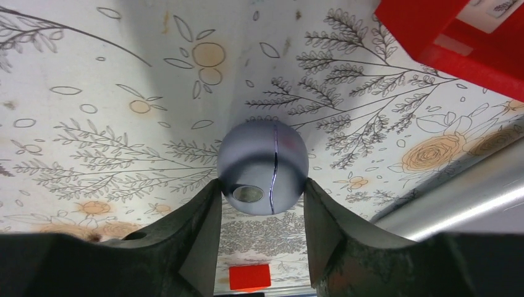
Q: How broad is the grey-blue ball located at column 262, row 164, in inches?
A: 1.9
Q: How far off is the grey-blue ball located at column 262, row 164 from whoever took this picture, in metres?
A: 0.127
